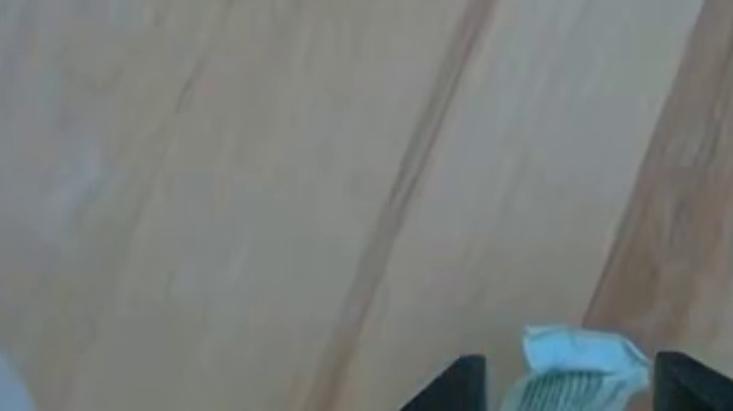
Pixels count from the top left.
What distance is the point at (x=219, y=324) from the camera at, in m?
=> 0.149 m
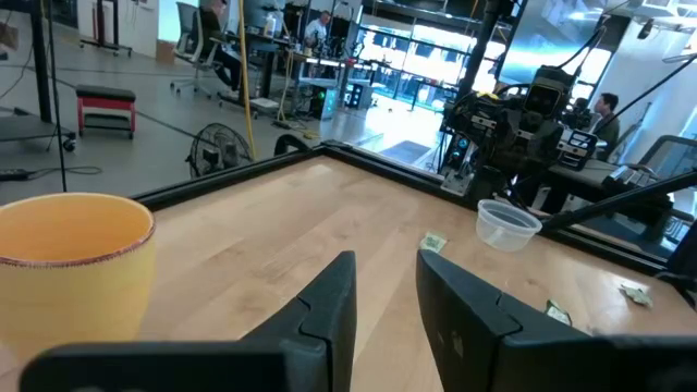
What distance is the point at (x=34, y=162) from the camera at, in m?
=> 2.279 m
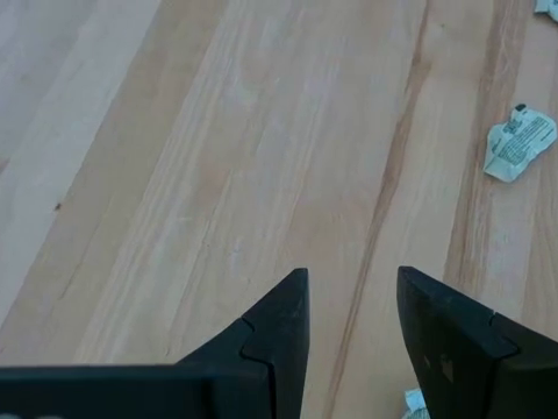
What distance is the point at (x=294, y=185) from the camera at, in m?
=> 0.231 m
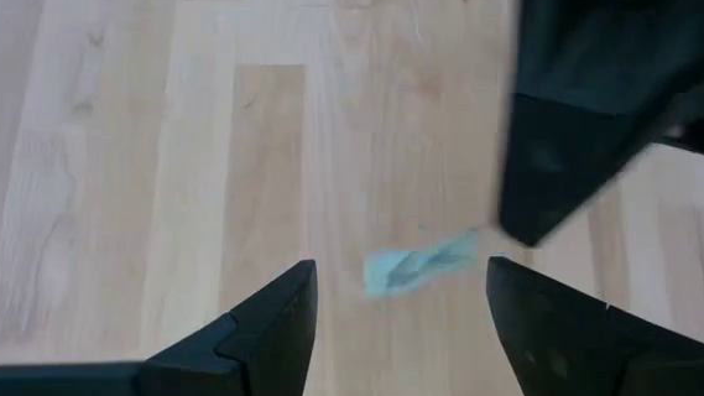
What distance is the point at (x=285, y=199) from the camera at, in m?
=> 0.256 m
